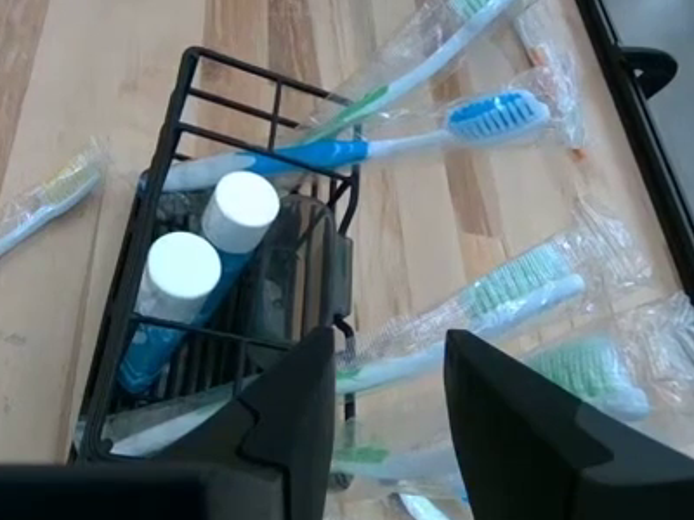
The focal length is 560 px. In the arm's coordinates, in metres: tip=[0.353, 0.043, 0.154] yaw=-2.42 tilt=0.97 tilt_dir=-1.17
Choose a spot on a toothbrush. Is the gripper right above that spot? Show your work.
Toothbrush: at (484, 122)
Spot straight below the gripper: (200, 482)
Gap right in the image ≈ 0.044 m
Gap up in the image ≈ 0.088 m
Image right, in the arm's axes = (cos(yaw), sin(yaw)) = (cos(-2.42), sin(-2.42)) = (-0.751, -0.661)
Image up, in the arm's axes = (-sin(yaw), cos(yaw)) = (0.661, -0.751)
Move = gap right · image right + gap up · image up = 0.044 · (-0.751, -0.661) + 0.088 · (0.661, -0.751) = (0.025, -0.095) m
Goal = tip + move = (0.353, 0.043) + (0.025, -0.095) = (0.378, -0.052) m
Length of the move = √(0.025² + (-0.095)²) = 0.098 m
Lined up (within 0.02 m)? 0.098 ≥ 0.02, so no
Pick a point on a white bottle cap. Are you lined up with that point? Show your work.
White bottle cap: at (242, 210)
Spot straight below the gripper: (200, 482)
Gap right in the image ≈ -0.018 m, after correcting for the viewing angle (in raw pixels, the point is right of the landing spot)
Gap up in the image ≈ 0.069 m
Image right, in the arm's axes = (cos(yaw), sin(yaw)) = (cos(-2.42), sin(-2.42)) = (-0.751, -0.661)
Image up, in the arm's axes = (-sin(yaw), cos(yaw)) = (0.661, -0.751)
Move = gap right · image right + gap up · image up = -0.018 · (-0.751, -0.661) + 0.069 · (0.661, -0.751) = (0.059, -0.040) m
Goal = tip + move = (0.353, 0.043) + (0.059, -0.040) = (0.412, 0.003) m
Length of the move = √(0.059² + (-0.040)²) = 0.071 m
Lined up (within 0.02 m)? 0.071 ≥ 0.02, so no
